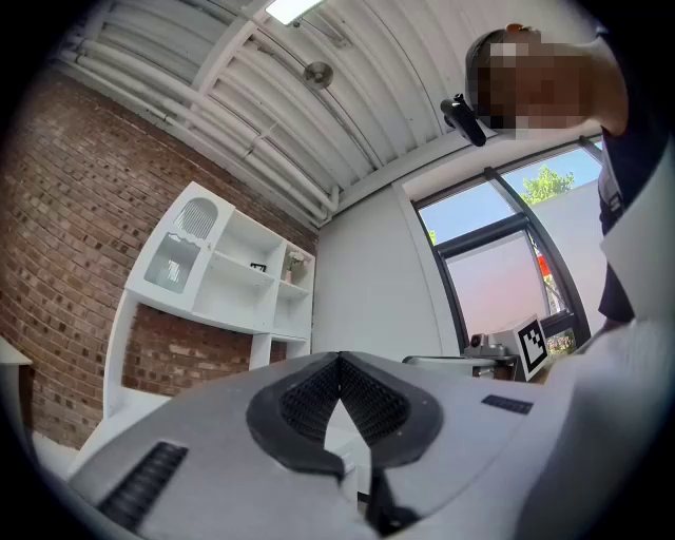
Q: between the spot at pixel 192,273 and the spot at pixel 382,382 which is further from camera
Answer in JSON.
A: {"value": "spot at pixel 192,273"}
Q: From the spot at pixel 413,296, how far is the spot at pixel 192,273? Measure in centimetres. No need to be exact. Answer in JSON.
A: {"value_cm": 128}
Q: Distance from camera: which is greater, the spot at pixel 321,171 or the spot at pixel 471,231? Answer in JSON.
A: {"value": "spot at pixel 321,171"}
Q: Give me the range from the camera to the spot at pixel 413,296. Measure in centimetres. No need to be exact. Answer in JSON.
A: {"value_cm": 103}
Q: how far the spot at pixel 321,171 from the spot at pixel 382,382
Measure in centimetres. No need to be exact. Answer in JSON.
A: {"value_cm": 203}
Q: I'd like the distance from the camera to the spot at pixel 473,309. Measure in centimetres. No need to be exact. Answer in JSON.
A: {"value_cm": 101}
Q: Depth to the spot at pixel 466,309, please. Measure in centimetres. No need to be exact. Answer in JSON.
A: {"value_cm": 104}
